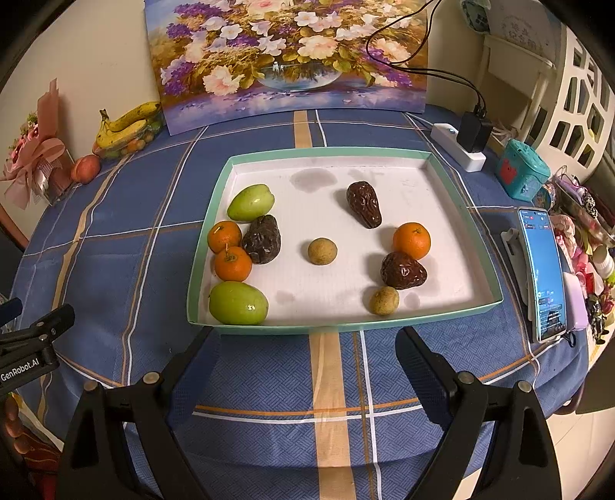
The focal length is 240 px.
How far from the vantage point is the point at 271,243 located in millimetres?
212

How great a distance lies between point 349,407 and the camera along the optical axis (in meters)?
0.161

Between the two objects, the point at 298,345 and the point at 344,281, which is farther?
the point at 344,281

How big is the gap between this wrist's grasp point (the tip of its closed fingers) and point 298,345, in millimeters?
73

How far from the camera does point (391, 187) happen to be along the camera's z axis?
0.924 feet

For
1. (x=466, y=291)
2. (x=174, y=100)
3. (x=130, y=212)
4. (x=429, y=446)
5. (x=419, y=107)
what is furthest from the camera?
(x=419, y=107)

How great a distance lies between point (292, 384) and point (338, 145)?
325 mm

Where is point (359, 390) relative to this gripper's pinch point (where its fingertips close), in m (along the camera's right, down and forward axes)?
(0.042, 0.066, 0.039)

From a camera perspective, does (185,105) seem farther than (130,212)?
Yes

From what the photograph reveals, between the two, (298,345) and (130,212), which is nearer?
(298,345)

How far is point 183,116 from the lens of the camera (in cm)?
39.6

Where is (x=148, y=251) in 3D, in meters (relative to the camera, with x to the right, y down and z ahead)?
(-0.203, -0.016, 0.254)

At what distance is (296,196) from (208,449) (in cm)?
28.6

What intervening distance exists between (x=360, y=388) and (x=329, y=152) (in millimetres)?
280

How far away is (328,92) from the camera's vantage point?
0.390 meters

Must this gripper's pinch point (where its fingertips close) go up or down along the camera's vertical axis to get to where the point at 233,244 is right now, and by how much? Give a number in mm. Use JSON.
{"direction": "up", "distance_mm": 56}

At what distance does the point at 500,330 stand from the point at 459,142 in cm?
31.3

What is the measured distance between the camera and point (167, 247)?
10.08 inches

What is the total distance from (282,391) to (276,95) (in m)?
0.500

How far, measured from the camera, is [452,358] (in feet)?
0.569

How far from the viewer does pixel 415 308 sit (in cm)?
20.1

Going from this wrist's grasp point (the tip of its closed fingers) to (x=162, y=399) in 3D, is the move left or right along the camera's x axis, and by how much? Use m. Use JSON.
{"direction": "left", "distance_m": 0.050}

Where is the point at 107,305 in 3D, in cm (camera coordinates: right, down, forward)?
(-25.2, 5.3, 21.5)

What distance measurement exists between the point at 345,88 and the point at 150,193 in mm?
422

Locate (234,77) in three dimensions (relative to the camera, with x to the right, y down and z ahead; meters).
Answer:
(-0.146, -0.378, 0.351)

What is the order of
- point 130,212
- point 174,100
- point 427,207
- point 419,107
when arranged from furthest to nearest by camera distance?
point 419,107 → point 174,100 → point 130,212 → point 427,207

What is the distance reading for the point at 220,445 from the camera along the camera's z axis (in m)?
0.144
